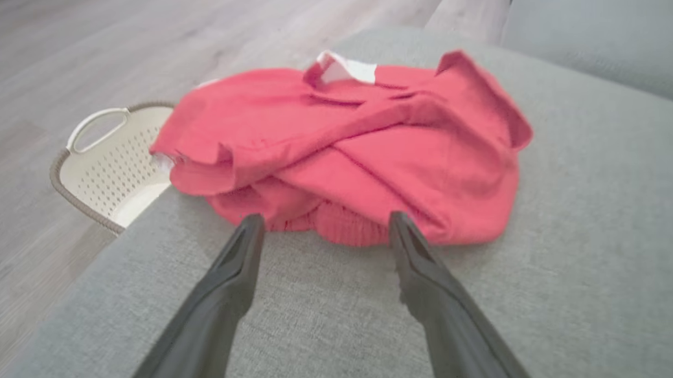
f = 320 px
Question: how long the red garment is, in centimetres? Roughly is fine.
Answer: around 21 centimetres

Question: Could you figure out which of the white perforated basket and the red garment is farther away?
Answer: the white perforated basket

